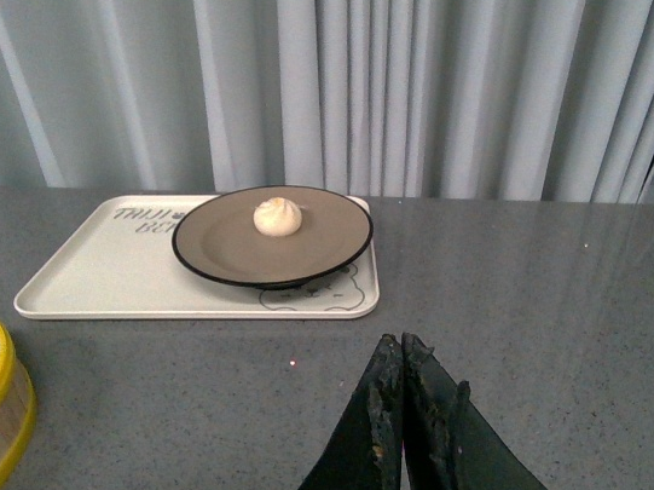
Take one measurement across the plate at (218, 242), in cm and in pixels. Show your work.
True span ≈ 22.2 cm
Opposite edges: (173, 237), (370, 237)
Apparent span = 370 - 173 = 197 px
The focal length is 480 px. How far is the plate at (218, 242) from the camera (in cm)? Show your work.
Distance = focal length * true span / apparent span = 480 * 22.2 / 197 = 54.1 cm
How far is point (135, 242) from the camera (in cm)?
61.6
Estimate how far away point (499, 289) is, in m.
0.539
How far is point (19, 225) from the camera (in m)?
0.660
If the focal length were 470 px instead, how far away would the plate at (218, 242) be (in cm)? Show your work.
Distance = focal length * true span / apparent span = 470 * 22.2 / 197 = 53.0 cm
